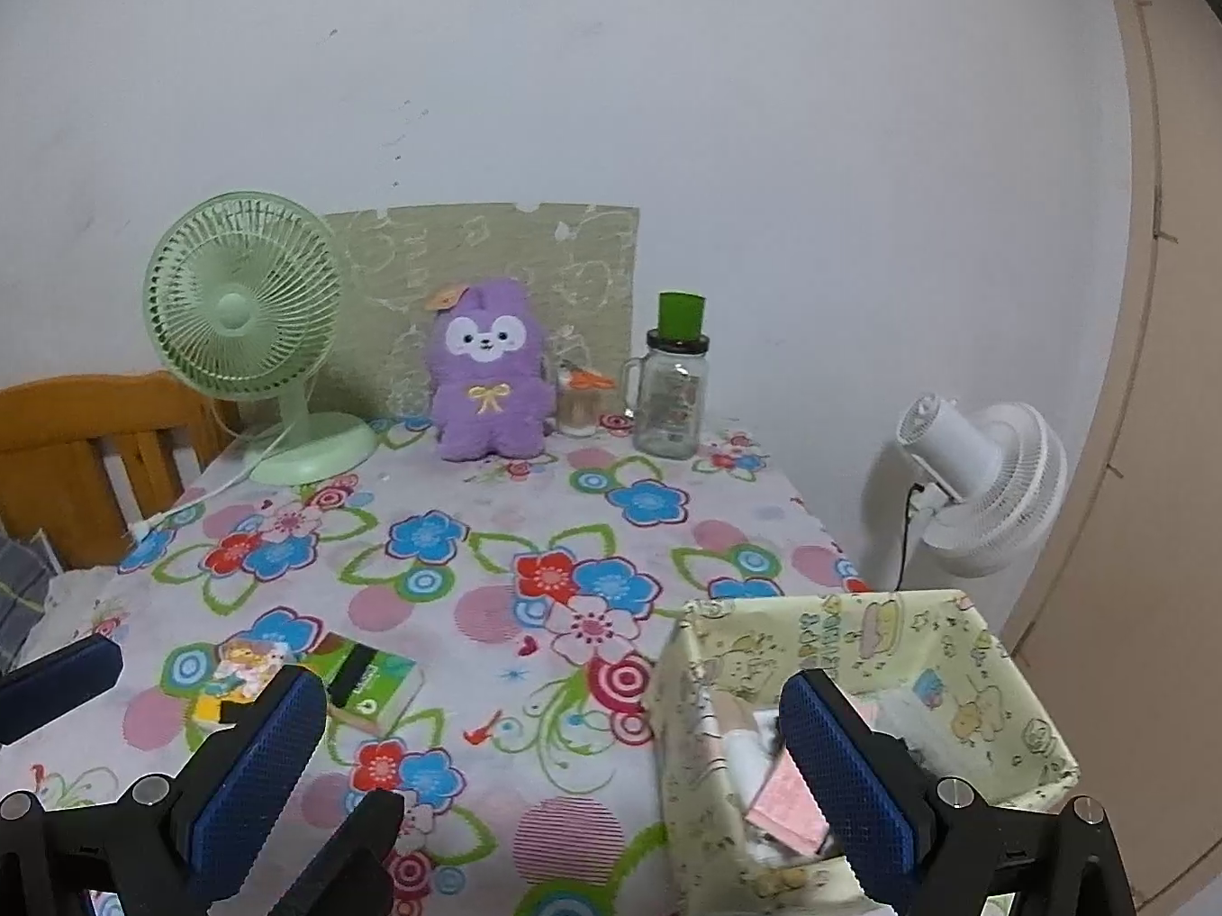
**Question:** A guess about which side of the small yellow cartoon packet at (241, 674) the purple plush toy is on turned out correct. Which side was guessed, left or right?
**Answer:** right

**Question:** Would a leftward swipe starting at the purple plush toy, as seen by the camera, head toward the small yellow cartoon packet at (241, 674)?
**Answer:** yes

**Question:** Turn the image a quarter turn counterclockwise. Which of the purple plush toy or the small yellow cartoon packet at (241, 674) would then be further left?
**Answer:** the purple plush toy

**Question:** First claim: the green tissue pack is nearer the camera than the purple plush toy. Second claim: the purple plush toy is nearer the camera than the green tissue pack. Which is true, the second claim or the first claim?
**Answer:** the first claim

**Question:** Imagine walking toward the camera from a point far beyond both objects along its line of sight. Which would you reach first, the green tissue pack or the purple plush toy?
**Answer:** the purple plush toy

